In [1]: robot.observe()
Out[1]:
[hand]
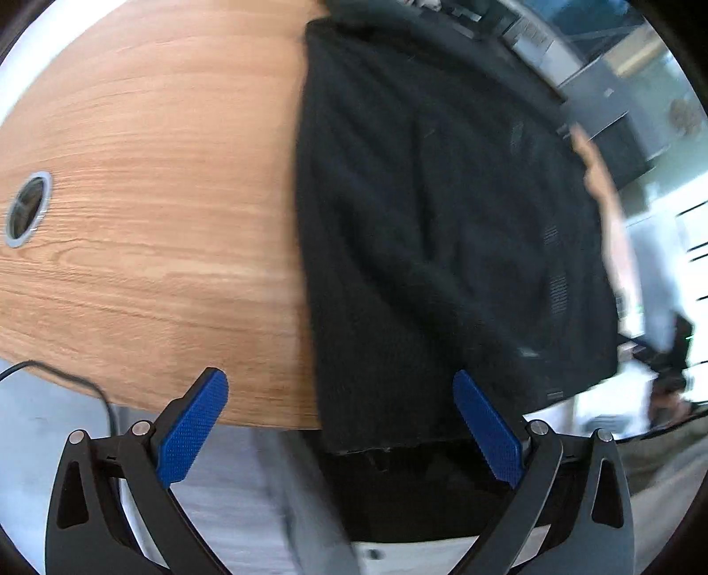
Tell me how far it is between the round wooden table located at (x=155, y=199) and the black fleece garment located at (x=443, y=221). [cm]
~18.0 centimeters
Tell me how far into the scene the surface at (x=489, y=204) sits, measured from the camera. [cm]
~18.0 centimeters
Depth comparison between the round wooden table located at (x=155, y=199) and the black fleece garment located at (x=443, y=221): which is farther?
the black fleece garment
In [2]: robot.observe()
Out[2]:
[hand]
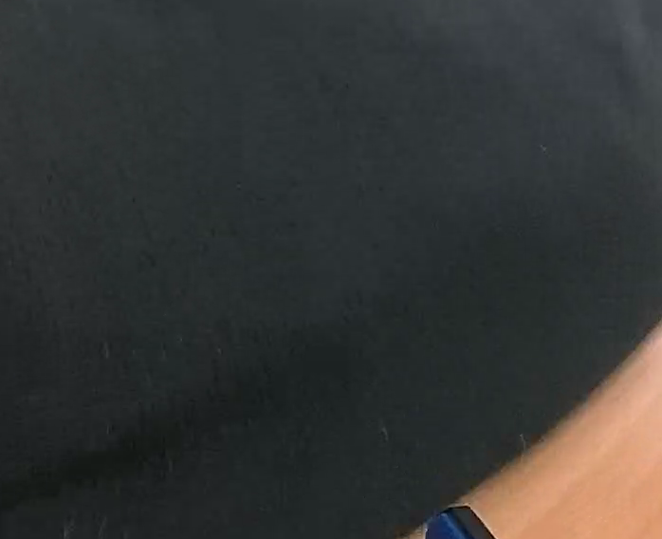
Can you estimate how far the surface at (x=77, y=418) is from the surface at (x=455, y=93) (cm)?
~16.5 centimeters
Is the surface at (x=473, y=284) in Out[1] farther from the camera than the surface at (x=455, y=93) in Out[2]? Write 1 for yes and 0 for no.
0
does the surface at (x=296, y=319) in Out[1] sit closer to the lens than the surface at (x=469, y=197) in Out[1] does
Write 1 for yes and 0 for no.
1
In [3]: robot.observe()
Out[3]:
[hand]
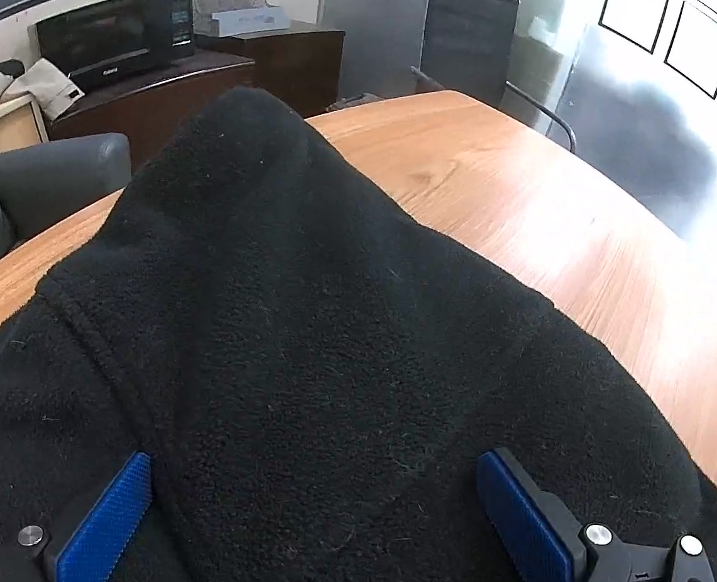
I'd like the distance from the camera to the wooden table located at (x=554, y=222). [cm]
~36.9 centimeters
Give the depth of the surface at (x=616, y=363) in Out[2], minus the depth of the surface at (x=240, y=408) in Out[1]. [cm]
6.3 centimeters
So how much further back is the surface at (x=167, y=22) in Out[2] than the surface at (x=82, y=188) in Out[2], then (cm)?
~2.4 centimeters
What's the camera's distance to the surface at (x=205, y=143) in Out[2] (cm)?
~15.6 centimeters
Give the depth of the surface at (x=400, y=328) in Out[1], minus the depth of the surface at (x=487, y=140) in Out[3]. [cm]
-34.7 centimeters
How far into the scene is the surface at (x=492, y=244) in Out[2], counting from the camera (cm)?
~18.9 centimeters
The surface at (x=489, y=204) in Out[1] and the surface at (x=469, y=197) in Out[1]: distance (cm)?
~2.1 centimeters
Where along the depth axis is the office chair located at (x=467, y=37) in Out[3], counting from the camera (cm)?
~106.9 centimeters
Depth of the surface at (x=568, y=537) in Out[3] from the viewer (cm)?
~6.5 centimeters
